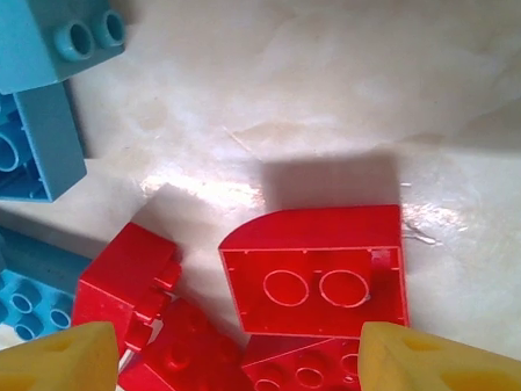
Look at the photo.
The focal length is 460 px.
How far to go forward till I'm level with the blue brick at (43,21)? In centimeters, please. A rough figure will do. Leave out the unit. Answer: 4
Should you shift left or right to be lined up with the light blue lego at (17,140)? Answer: left
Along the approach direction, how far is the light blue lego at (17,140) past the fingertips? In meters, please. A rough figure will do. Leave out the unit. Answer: 0.05
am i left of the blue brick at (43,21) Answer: no
